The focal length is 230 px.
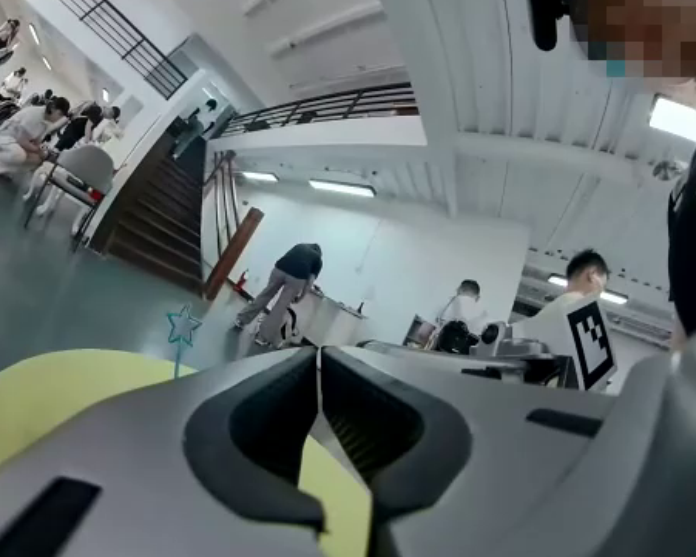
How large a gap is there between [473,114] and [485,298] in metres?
1.836

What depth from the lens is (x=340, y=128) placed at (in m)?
2.342

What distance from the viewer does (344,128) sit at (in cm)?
230.8

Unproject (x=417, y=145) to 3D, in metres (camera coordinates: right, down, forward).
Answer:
(0.660, -1.175, 1.875)

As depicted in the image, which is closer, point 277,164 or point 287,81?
point 277,164

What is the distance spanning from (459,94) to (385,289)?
2171mm

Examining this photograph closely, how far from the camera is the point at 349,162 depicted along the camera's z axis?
2.964 m

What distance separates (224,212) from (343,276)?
1.936m

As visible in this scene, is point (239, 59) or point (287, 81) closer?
point (239, 59)

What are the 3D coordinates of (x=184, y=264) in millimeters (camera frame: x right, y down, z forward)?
(-1914, -106, 2356)

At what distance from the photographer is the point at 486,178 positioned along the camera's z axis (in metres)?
2.126

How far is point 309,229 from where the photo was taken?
3655 millimetres

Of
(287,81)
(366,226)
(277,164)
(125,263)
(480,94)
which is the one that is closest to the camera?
(480,94)

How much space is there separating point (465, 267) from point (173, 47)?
25.358 feet

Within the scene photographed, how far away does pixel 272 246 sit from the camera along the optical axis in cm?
387.7

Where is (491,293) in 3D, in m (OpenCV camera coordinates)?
(1.571, 0.207, 2.431)

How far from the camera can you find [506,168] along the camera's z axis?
189.1 cm

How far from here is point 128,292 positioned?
1341 millimetres

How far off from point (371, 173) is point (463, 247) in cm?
155.6

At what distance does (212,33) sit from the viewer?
10.574 feet

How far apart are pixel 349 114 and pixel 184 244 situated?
9.159 feet

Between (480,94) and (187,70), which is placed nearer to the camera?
(480,94)

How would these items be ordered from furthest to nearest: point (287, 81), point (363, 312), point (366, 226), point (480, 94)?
1. point (287, 81)
2. point (366, 226)
3. point (363, 312)
4. point (480, 94)
